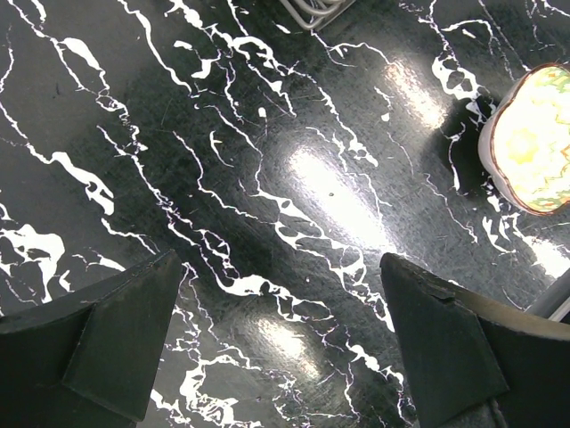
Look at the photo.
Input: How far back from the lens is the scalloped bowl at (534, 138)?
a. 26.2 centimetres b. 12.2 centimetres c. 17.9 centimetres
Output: a
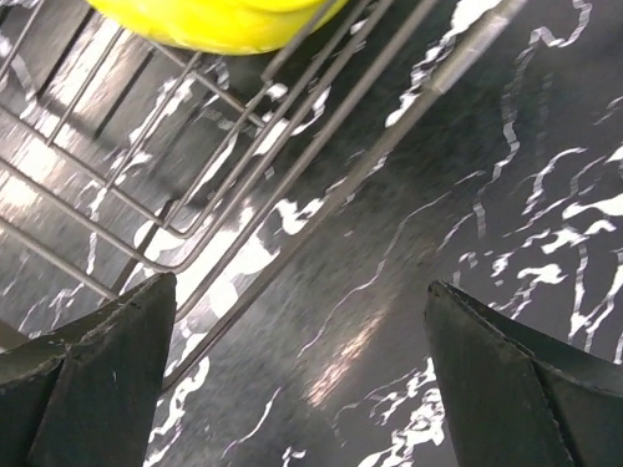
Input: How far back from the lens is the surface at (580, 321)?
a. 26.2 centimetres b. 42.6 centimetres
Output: a
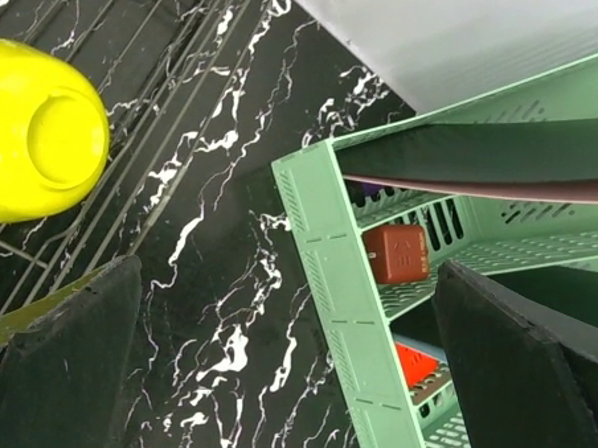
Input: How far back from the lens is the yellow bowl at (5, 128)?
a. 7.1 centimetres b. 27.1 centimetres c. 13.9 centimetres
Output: b
